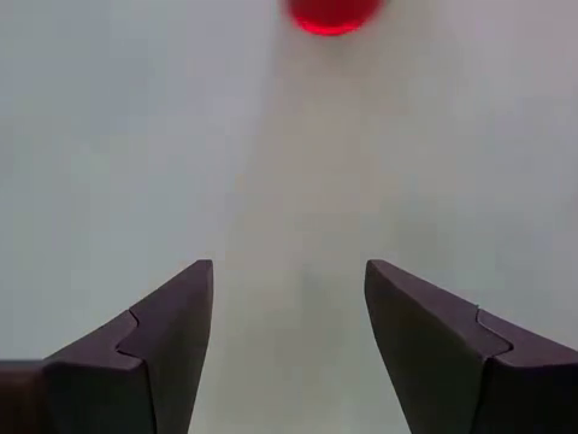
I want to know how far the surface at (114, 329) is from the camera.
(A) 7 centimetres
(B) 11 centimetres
(A) 7 centimetres
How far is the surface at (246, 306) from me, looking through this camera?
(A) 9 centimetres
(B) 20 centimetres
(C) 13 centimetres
(B) 20 centimetres
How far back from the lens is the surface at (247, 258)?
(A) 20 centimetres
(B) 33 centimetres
(A) 20 centimetres
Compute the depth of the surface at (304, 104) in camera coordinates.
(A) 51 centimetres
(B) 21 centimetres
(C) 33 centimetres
(B) 21 centimetres
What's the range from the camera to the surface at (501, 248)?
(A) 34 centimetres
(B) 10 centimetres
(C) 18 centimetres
(C) 18 centimetres
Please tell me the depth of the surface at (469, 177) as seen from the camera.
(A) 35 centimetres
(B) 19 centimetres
(B) 19 centimetres
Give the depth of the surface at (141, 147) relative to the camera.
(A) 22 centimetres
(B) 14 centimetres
(A) 22 centimetres
